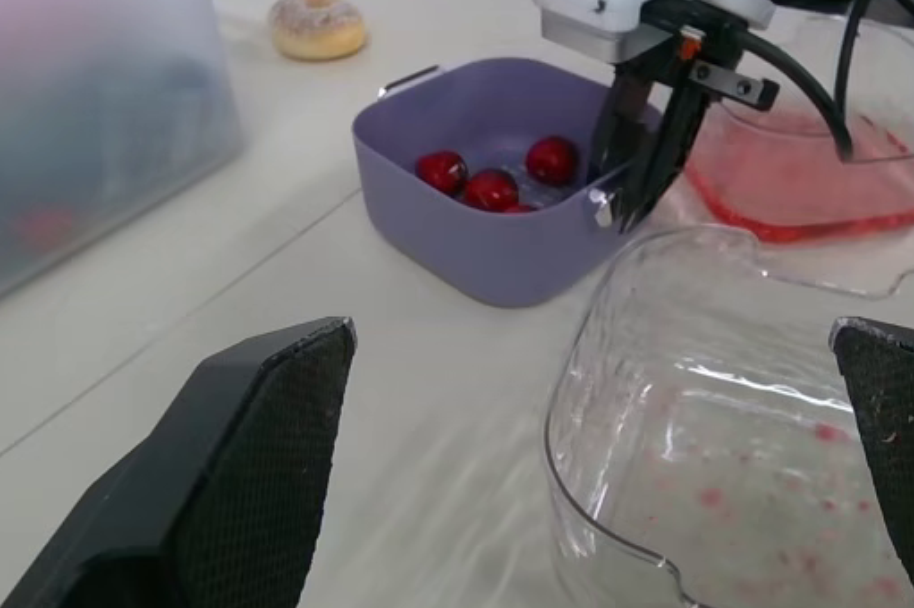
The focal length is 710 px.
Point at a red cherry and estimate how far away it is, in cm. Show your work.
Position in the image: (551, 161)
Edge pixels: (528, 152), (577, 168)
Span in the image = sqrt((577 - 528)**2 + (168 - 152)**2) = 52 px
Physical span ~ 3.1 cm
Depth = focal length * physical span / span in the image = 710 * 3.1 / 52 = 42.3 cm
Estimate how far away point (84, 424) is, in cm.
30.0
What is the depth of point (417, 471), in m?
0.280
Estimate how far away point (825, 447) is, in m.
0.289
